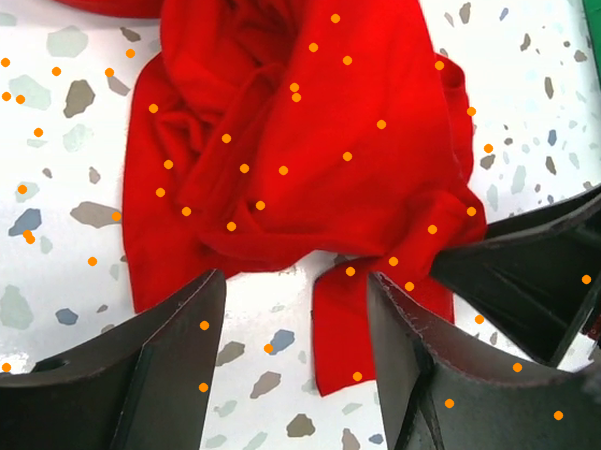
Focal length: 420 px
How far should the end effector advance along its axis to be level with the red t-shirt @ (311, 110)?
0.077m.
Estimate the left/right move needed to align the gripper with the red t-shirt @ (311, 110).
Right: 0.006m.
